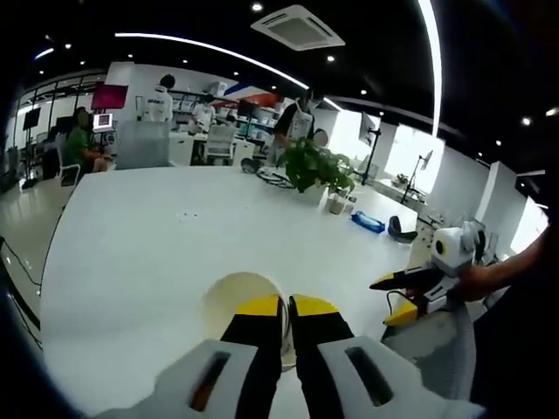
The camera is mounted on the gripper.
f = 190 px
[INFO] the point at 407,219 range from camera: 1.20 metres.
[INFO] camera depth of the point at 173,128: 3.68 metres.
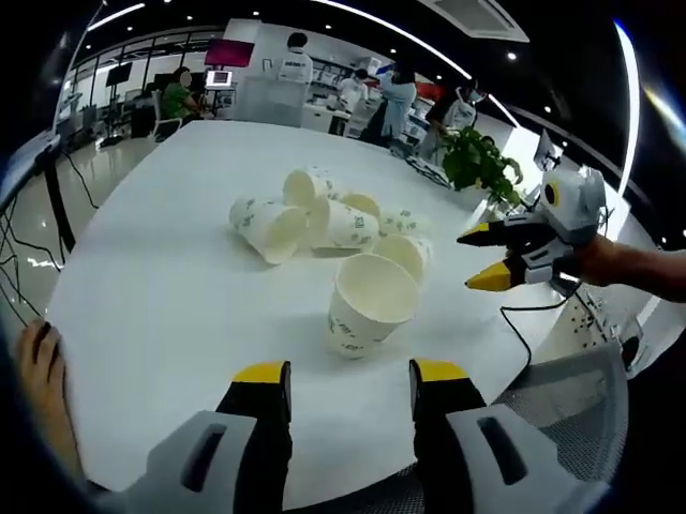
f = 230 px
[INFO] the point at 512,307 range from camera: 0.37 metres.
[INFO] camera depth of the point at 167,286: 0.19 metres.
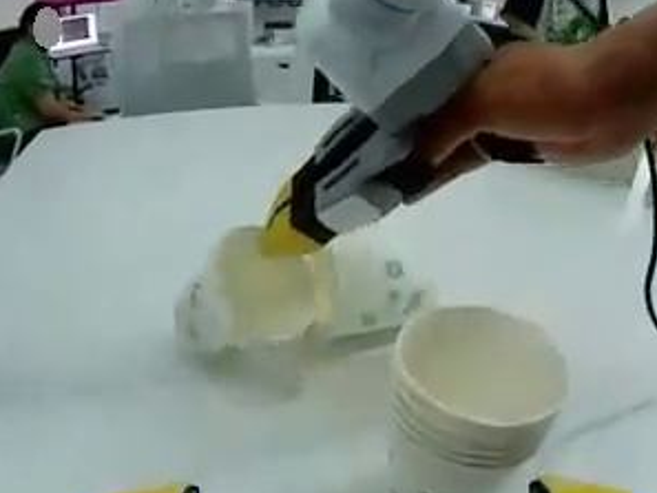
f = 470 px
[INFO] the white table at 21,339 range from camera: 0.33 metres.
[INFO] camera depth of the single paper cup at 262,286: 0.29 metres.
